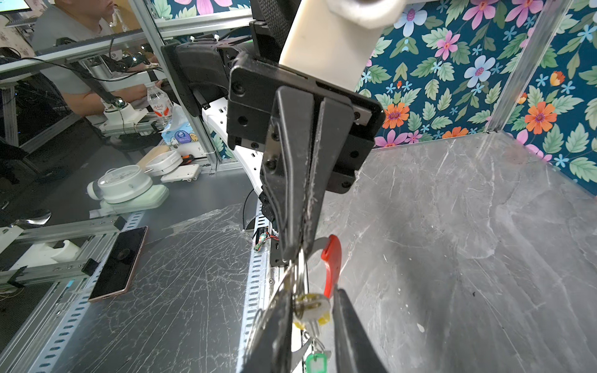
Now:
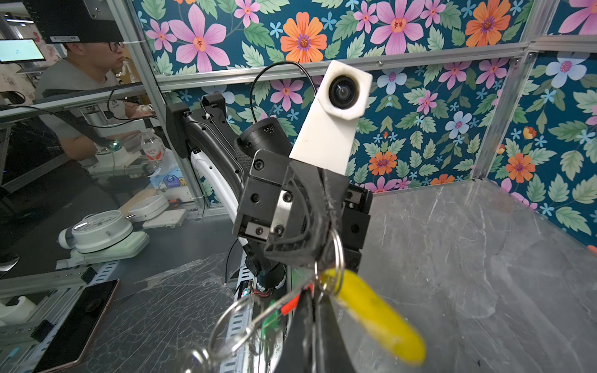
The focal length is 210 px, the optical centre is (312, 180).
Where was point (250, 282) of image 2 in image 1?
[266, 228]
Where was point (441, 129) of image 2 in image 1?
[460, 77]
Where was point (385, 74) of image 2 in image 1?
[403, 12]
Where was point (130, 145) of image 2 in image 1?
[135, 103]
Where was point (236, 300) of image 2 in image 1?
[254, 244]
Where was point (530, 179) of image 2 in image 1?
[549, 129]
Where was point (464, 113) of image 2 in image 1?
[487, 57]
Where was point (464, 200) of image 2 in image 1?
[476, 153]
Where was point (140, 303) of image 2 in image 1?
[169, 246]
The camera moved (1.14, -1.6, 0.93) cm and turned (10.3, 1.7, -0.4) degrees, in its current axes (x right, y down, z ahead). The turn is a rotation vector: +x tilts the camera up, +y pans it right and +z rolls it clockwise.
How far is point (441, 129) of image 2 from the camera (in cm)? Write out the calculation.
Match in image 1: (460, 77)
Lens distortion: small, but non-square pixels can throw off triangulation
Estimated depth ≈ 71.7 cm
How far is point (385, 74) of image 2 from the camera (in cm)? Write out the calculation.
Match in image 1: (403, 12)
Lens distortion: small, but non-square pixels can throw off triangulation
Estimated depth ≈ 61.0 cm
